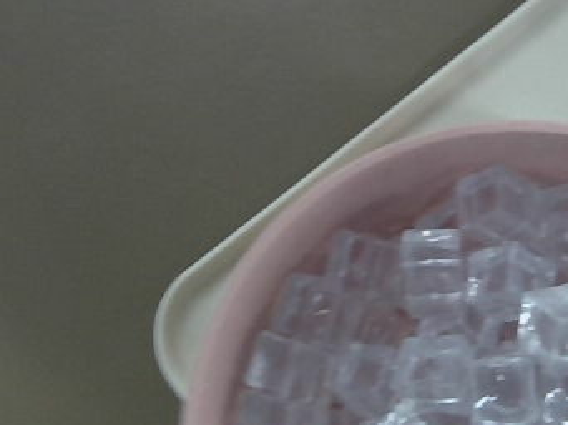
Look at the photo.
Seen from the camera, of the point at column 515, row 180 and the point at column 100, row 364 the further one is the point at column 100, row 364.
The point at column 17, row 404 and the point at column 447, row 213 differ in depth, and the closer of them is the point at column 447, row 213.
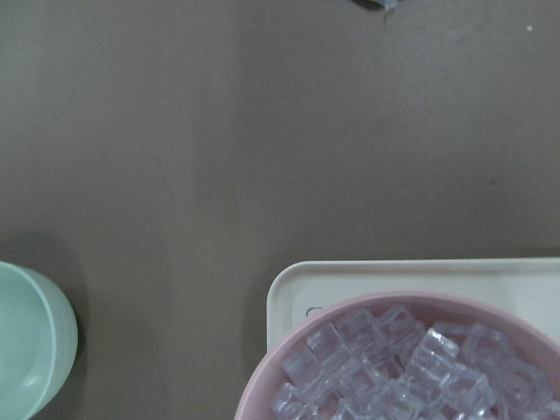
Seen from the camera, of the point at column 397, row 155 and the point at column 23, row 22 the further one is the point at column 23, row 22.
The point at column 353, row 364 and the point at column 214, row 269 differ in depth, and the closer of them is the point at column 353, row 364.
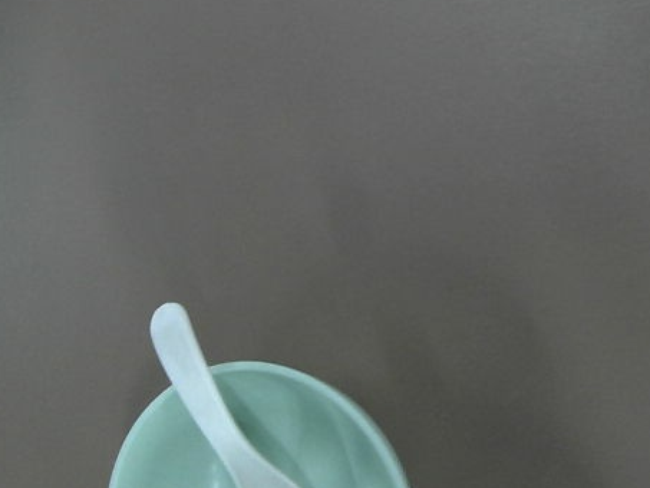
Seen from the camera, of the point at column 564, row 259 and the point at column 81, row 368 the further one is the point at column 81, row 368.
